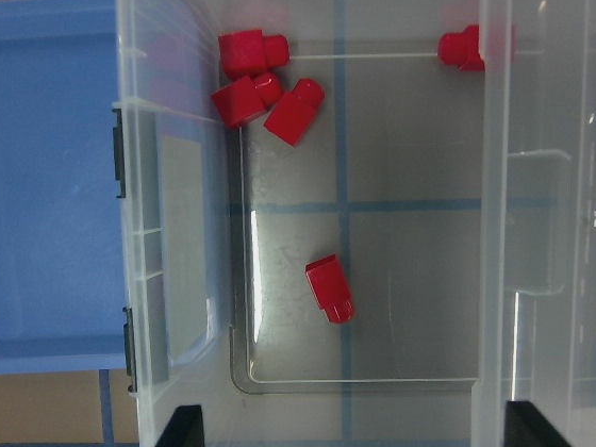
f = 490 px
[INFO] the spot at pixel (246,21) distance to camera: 41.7 cm
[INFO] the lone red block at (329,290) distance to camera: 42.6 cm
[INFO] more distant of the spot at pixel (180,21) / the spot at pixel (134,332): the spot at pixel (180,21)
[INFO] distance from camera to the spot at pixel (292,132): 42.1 cm
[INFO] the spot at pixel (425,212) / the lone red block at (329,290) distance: 11.6 cm
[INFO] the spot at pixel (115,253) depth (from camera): 47.1 cm
